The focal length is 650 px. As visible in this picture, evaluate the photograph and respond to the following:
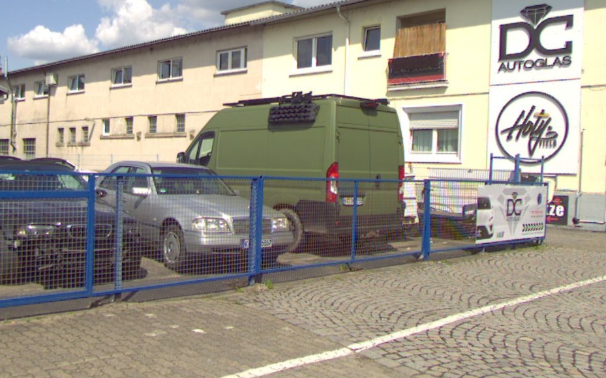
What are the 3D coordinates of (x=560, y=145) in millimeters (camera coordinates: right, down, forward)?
(6990, -1168, 19507)

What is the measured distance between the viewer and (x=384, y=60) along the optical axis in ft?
75.8

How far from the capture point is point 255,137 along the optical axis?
11.5 metres

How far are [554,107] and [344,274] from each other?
12834 millimetres

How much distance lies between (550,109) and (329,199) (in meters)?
11.5

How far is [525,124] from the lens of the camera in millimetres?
20092

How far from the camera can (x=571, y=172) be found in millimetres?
19448

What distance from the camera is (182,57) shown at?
3000cm

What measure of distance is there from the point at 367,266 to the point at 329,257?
33.4 inches

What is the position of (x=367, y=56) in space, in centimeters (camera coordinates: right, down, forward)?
(218, -450, 2351)

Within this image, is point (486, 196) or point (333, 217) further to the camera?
point (486, 196)

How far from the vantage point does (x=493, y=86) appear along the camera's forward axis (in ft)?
68.1

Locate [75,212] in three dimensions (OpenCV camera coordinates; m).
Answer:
(-2.09, 0.21, 5.70)

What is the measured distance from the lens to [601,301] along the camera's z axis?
8.17 metres

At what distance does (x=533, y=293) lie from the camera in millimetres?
8358

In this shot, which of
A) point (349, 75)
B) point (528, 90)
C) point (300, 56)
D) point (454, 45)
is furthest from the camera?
point (300, 56)

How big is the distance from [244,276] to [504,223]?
633cm

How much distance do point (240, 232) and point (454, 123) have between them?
1483 centimetres

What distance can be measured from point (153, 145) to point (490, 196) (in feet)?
72.2

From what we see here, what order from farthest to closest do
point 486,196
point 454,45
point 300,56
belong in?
point 300,56 > point 454,45 > point 486,196

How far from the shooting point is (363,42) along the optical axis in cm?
2367

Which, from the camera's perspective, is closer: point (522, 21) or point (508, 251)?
point (508, 251)

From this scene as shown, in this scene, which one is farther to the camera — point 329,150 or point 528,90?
point 528,90
